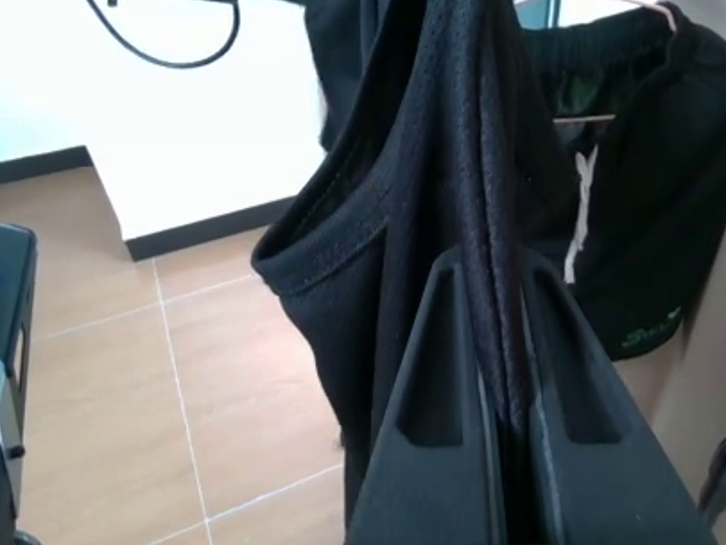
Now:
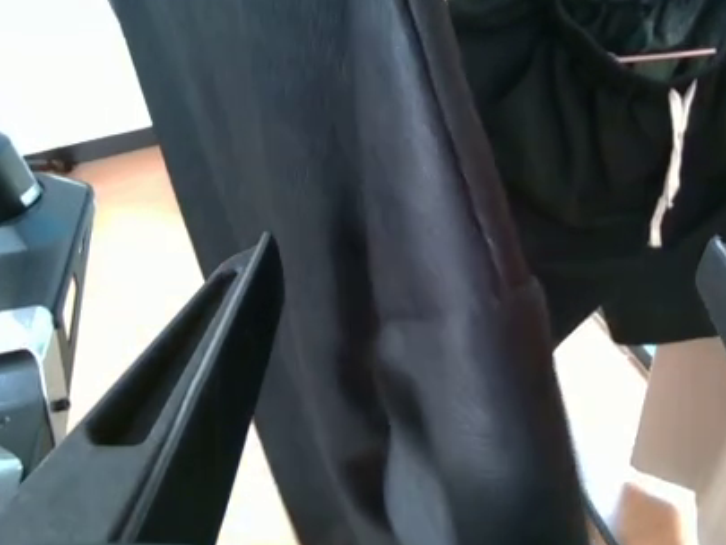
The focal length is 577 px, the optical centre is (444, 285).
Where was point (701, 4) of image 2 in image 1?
[602, 78]
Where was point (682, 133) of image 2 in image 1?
[588, 189]
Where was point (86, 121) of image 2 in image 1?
[1, 142]
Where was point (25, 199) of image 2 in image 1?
out of view
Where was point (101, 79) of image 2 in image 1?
[18, 100]
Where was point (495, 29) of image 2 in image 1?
hidden
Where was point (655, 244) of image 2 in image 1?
[570, 282]
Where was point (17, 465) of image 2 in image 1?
out of view
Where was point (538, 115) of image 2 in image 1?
hidden
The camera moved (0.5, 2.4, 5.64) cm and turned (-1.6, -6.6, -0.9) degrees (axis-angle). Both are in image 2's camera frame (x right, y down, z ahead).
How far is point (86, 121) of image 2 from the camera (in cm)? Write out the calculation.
Same point in image 1: (1, 142)
Lens distortion: too large to triangulate
Depth by eye ≈ 223.3 cm
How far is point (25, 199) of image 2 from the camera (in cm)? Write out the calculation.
Same point in image 1: out of view, so can't triangulate
Depth by eye ≈ 54.1 cm
